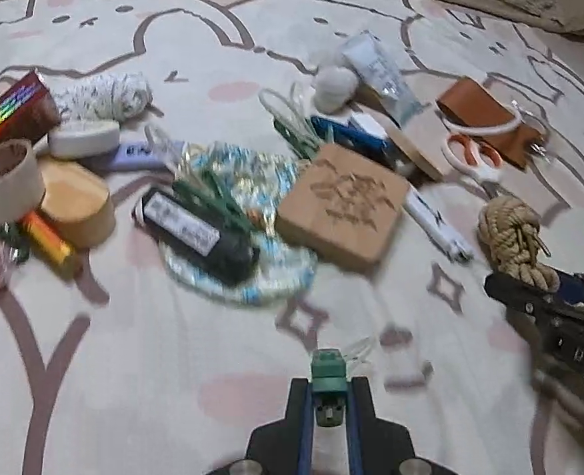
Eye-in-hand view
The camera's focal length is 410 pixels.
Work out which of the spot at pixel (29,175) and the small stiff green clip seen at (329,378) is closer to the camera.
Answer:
I'd say the small stiff green clip seen at (329,378).
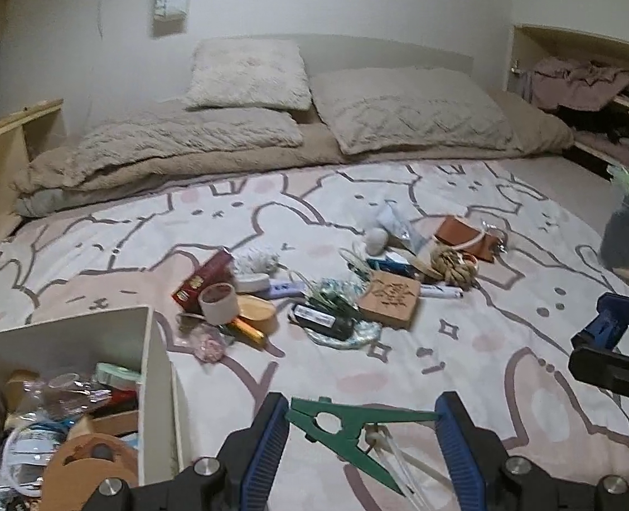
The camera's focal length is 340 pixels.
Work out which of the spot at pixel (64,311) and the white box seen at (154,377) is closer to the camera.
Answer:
I'd say the white box seen at (154,377).
